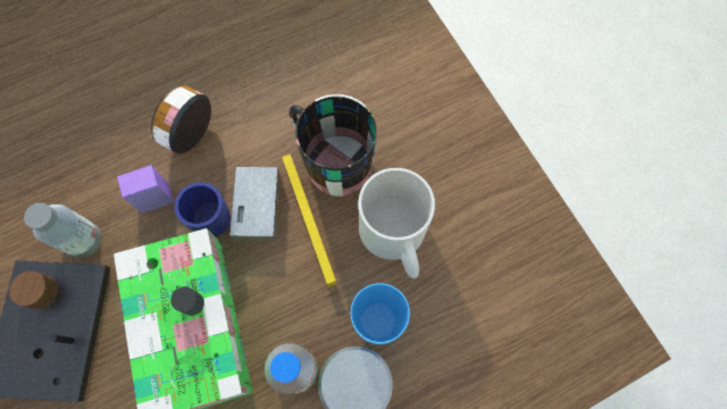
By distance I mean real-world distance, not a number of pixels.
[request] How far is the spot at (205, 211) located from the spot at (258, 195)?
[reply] 7.7 cm
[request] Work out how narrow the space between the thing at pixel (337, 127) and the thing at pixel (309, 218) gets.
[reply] 1.3 cm
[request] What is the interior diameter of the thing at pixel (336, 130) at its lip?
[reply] 9.2 cm
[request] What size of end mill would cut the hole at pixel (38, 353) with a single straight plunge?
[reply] 1.3 cm
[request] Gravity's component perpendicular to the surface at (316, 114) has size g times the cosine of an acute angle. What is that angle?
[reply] 89 deg
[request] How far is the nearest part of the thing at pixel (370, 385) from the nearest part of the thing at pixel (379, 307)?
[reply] 0.8 cm
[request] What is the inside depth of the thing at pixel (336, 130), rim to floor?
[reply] 10.1 cm
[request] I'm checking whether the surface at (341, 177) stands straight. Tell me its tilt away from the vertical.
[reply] 2 deg
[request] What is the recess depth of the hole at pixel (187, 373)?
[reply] 0.4 cm
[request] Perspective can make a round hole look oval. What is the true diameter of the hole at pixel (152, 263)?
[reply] 1.4 cm
